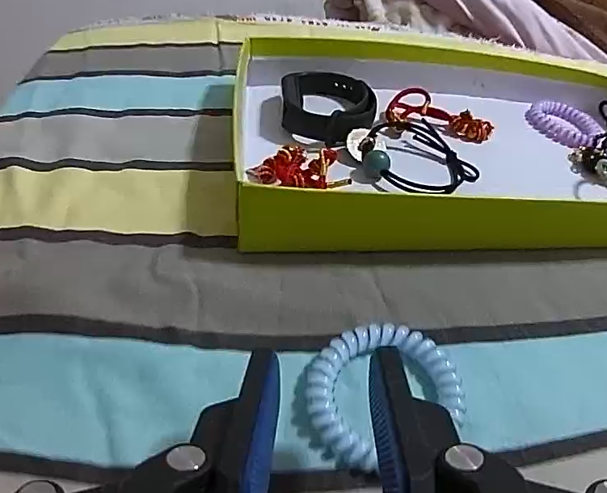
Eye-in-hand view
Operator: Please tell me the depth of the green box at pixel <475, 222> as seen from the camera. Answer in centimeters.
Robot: Approximately 19 centimeters.
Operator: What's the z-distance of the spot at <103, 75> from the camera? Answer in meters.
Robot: Approximately 0.30 meters.
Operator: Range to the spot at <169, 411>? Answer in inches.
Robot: Approximately 6 inches.
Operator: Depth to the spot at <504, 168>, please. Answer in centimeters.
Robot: Approximately 26 centimeters.
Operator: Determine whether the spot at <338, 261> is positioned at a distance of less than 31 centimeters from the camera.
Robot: Yes.
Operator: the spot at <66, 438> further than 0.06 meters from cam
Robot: Yes.
